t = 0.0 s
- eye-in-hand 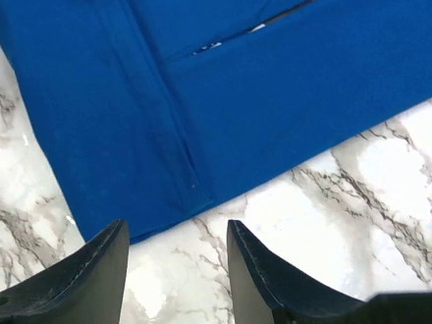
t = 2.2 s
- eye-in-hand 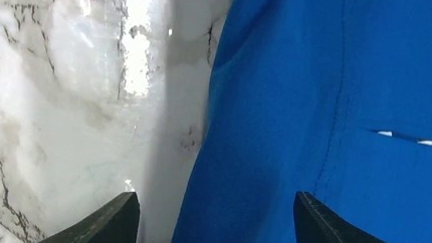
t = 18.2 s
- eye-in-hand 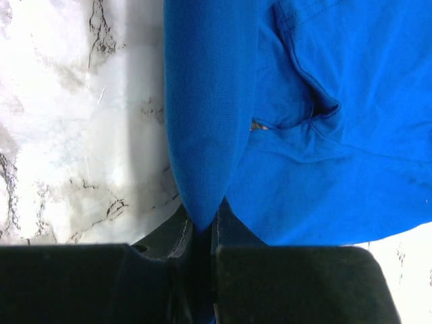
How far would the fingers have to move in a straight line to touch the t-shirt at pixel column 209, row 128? ~5.0 cm
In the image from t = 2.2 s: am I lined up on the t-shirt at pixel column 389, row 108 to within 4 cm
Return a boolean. False
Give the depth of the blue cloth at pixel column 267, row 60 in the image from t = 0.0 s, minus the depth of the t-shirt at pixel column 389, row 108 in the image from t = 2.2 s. 4.8 cm
